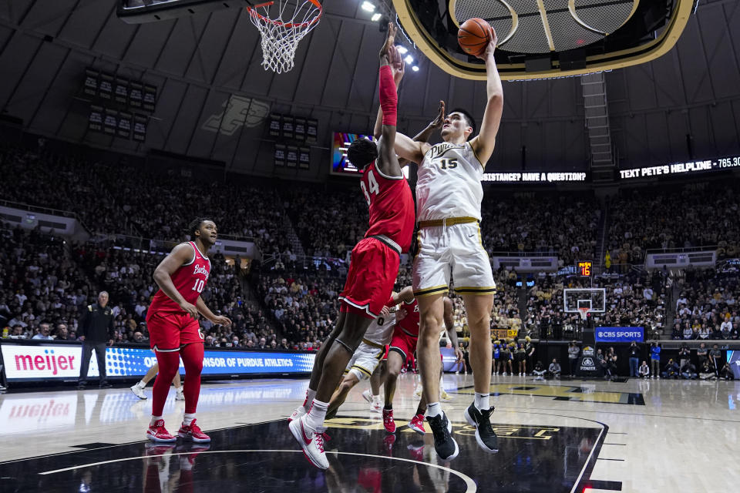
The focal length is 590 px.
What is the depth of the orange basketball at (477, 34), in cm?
478.9
